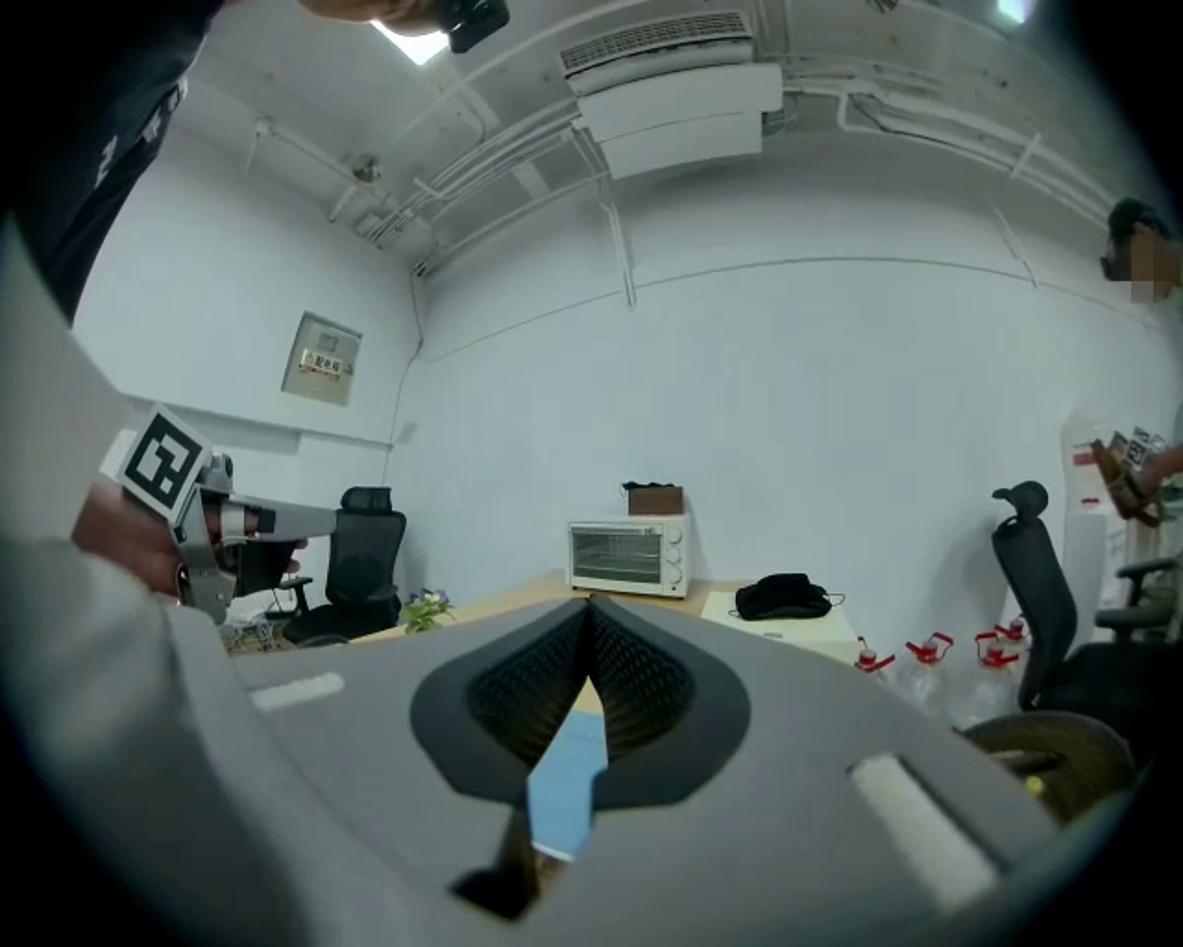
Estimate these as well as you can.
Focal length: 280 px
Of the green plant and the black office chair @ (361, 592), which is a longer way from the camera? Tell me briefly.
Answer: Looks like the black office chair.
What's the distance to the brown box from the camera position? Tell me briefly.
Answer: About 98.3 cm from the camera.
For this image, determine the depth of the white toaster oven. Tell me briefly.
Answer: Close to 88.2 cm.
